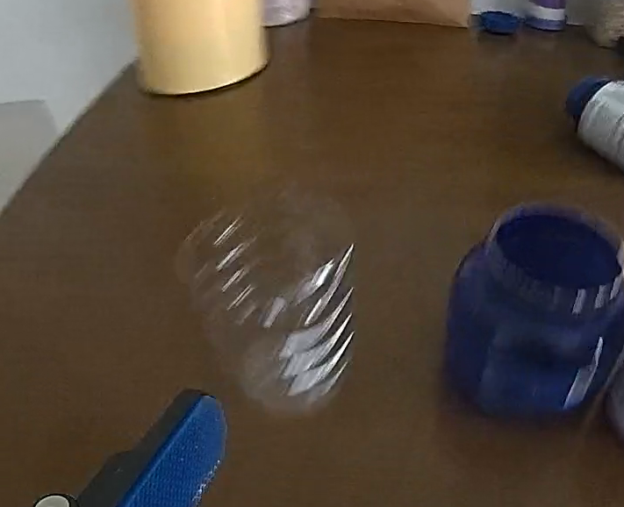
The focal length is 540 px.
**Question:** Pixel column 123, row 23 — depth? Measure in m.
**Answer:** 0.79 metres

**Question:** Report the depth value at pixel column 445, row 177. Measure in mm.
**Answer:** 398 millimetres

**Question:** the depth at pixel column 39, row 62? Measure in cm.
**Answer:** 86 centimetres

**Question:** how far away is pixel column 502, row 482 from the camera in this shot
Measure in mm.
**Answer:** 224 millimetres

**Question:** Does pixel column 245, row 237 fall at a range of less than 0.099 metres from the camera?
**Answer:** no

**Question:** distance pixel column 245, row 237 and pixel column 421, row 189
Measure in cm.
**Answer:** 20 centimetres

